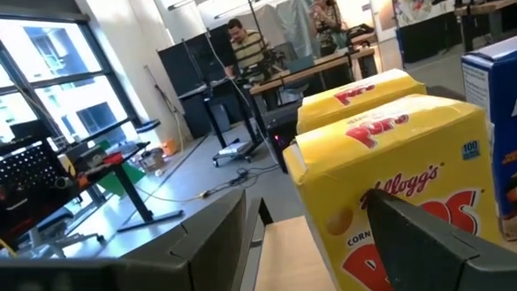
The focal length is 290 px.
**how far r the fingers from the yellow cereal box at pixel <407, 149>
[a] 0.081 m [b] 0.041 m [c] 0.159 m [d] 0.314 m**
b

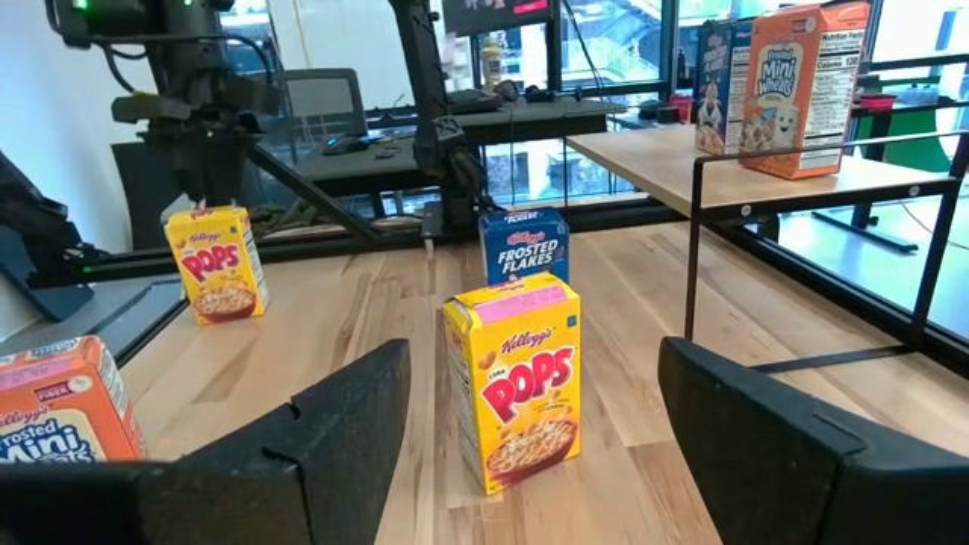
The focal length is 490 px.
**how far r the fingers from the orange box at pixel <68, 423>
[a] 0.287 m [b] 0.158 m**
a

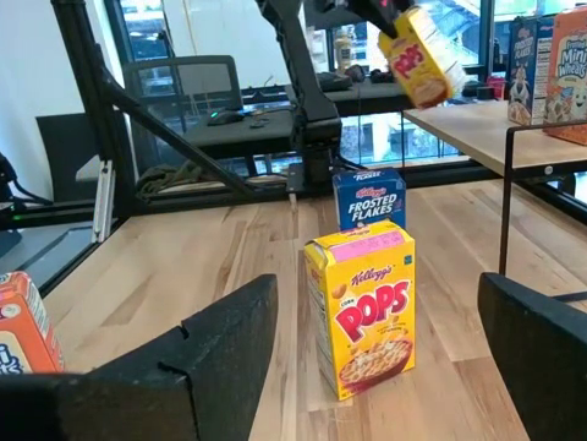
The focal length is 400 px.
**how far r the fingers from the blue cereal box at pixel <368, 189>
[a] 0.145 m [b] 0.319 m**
b

